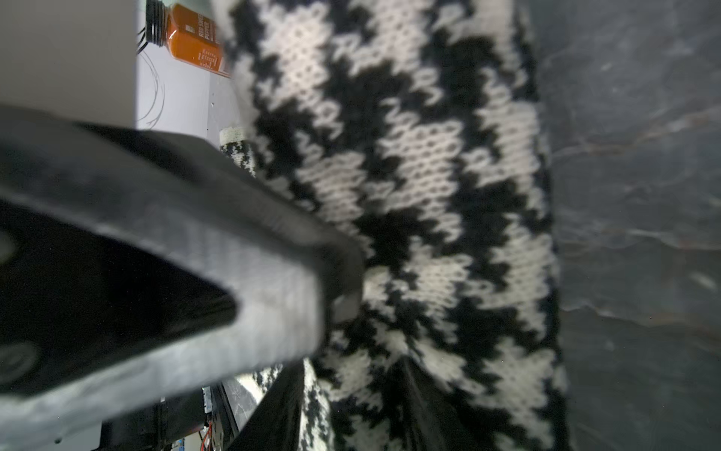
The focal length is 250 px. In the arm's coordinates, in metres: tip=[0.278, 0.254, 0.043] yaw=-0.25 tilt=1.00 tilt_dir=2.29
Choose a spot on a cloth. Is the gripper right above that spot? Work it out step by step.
Cloth: at (389, 96)
Spot straight below the gripper: (417, 343)
Offset right in the picture ≈ 0.039 m (as if seen from straight overhead; perspective puts the point's pixel left of the landing spot)
Offset up in the picture ≈ 0.075 m
Picture right, in the arm's axes = (cos(yaw), sin(yaw)) = (cos(-0.25), sin(-0.25)) = (0.969, -0.247)
Picture up, in the arm's axes = (-sin(yaw), cos(yaw)) = (0.247, 0.969)
Move = offset right × picture right + offset up × picture up = 0.039 × (0.969, -0.247) + 0.075 × (0.247, 0.969) = (0.056, 0.063) m
Goal = tip + move = (0.278, 0.254) + (0.056, 0.063) = (0.334, 0.317) m
Length of the move = √(0.056² + 0.063²) = 0.084 m
Lined up (within 0.02 m)? 0.084 ≥ 0.02, so no
